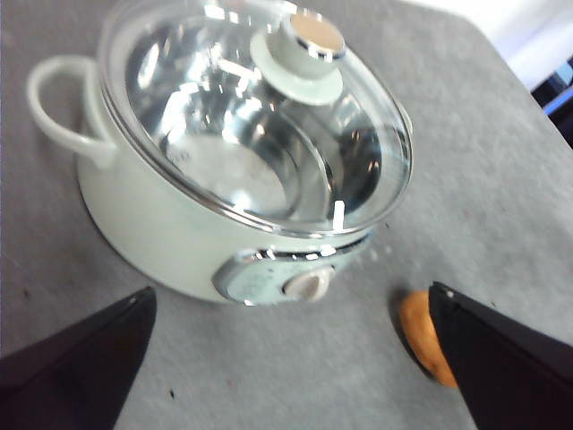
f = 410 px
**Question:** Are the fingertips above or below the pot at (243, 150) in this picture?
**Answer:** Below

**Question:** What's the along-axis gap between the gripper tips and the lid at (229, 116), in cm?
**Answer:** 29.1cm

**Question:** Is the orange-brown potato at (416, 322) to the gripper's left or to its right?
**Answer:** Right

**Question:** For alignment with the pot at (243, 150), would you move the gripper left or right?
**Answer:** Left

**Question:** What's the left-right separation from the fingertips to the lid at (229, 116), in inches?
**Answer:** Left 2.4in

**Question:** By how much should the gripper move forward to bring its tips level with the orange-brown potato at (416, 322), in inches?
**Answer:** 8.7in

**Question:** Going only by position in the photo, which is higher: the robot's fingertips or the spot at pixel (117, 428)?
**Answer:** The robot's fingertips

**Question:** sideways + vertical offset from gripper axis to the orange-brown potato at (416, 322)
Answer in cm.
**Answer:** Right 12.0cm and down 16.5cm

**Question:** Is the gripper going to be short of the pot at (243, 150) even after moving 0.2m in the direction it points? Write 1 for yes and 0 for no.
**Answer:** 1

